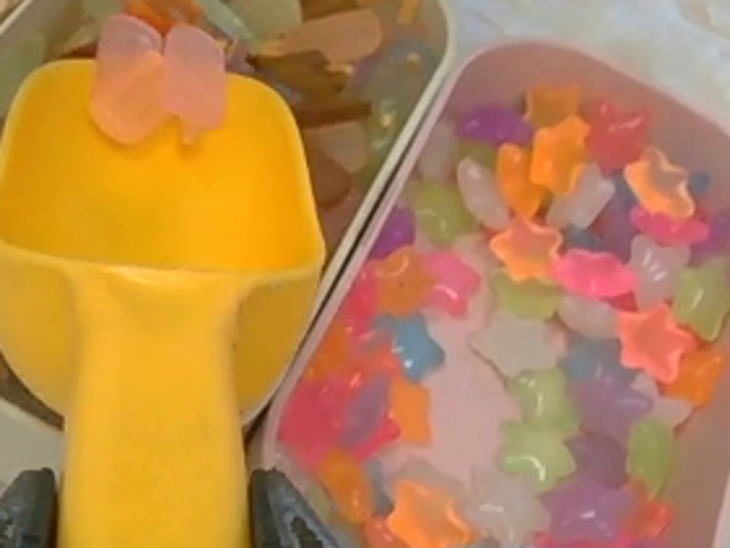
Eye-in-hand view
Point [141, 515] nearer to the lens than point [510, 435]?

yes

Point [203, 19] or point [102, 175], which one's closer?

point [102, 175]

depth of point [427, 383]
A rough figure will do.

approximately 0.29m

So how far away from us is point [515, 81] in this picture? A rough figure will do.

approximately 0.33m

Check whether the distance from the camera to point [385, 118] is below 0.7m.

yes

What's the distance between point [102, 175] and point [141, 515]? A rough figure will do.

approximately 0.11m

